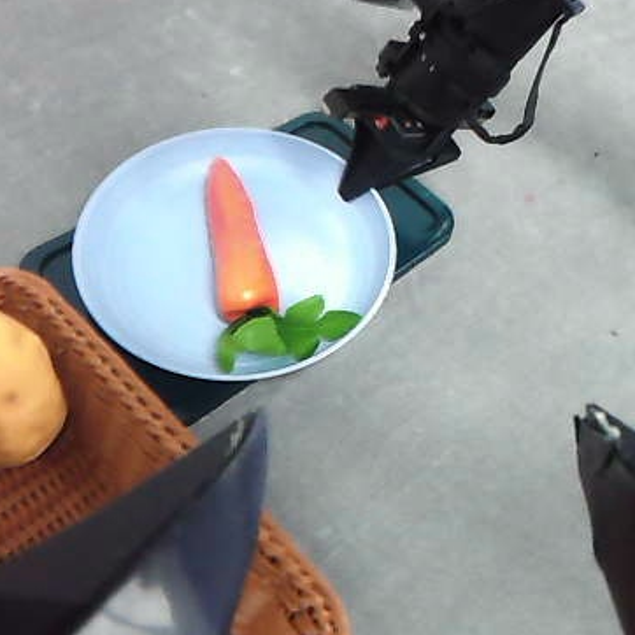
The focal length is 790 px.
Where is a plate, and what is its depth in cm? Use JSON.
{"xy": [141, 241], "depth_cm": 54.4}
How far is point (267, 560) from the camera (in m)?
0.377
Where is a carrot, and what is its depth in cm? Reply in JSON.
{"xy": [242, 271], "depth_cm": 50.3}
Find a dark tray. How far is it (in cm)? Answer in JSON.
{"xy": [421, 218], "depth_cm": 61.2}
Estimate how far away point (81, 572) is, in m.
0.081
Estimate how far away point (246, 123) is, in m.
0.648
